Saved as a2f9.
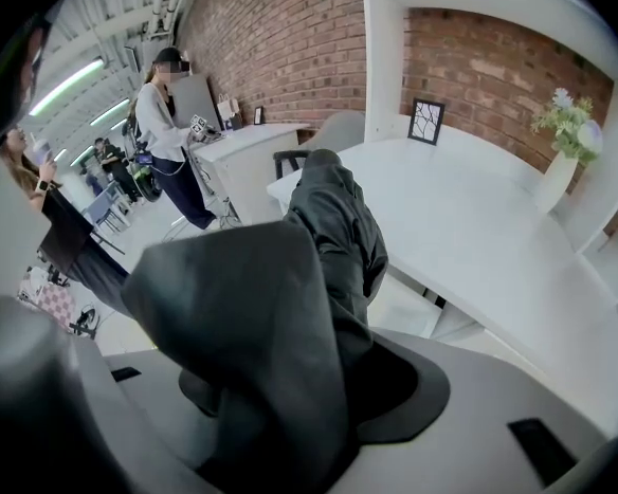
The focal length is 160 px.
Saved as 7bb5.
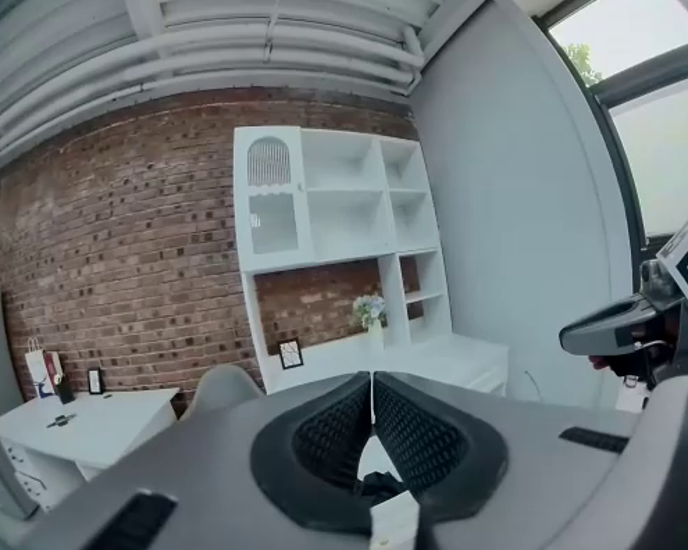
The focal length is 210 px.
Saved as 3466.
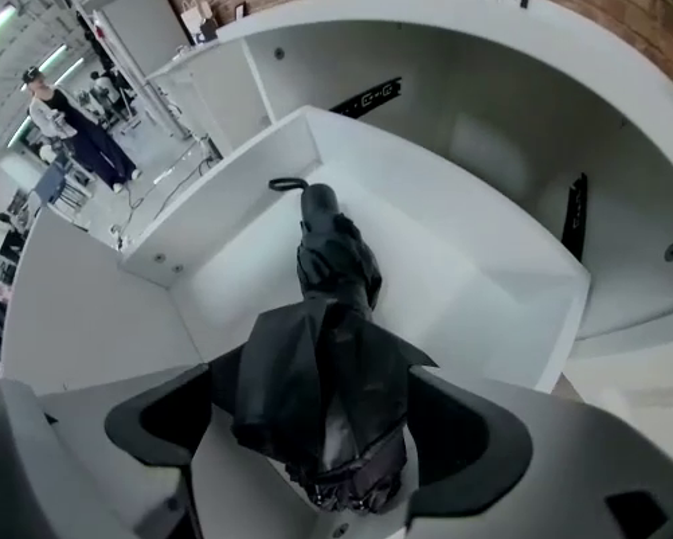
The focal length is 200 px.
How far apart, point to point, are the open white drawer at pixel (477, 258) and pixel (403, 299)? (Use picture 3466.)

8.7 cm.

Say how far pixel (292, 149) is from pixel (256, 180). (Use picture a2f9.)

27.2 cm.

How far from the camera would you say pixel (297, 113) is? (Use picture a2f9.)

79.6 cm.

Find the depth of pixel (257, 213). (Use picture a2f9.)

93.1 cm.

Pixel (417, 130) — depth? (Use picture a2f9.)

40.8 cm.

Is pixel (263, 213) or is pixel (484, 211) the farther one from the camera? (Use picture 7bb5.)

Pixel (484, 211).

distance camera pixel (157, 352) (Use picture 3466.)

13.9 cm.

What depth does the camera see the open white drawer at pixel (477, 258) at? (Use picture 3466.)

18.4 cm.

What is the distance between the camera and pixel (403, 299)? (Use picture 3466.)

18.3 cm.

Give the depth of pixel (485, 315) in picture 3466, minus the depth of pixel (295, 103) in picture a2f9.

-58.5 cm.

